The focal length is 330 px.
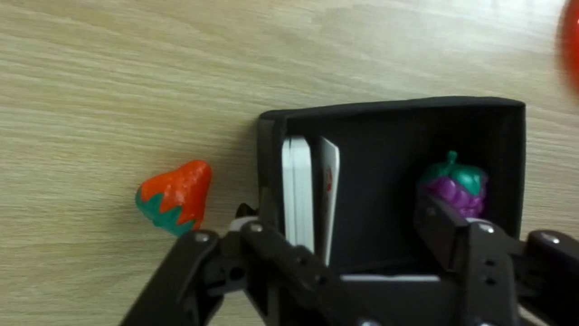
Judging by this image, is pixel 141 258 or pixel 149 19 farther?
pixel 141 258

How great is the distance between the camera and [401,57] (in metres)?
0.256

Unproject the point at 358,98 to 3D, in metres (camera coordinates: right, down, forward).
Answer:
(0.053, -0.050, 0.254)

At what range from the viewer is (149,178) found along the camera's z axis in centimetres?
20.5

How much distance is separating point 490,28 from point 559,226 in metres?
0.210

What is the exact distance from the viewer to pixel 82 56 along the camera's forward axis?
7.95 inches

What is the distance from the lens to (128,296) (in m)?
0.235

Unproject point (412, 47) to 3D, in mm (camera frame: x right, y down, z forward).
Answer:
(95, -91, 257)

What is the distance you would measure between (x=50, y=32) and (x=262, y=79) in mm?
129

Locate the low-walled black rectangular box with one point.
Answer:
[393, 105]

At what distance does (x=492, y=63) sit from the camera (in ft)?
0.913

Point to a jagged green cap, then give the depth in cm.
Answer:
[157,215], 19.5 cm

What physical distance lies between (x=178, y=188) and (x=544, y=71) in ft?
1.053

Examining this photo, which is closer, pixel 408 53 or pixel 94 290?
pixel 94 290

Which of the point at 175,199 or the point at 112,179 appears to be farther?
the point at 112,179

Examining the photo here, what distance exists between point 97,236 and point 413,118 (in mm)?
244

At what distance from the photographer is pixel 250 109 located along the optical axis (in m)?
0.234

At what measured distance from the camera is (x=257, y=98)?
23.4 cm

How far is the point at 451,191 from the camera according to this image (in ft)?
0.743
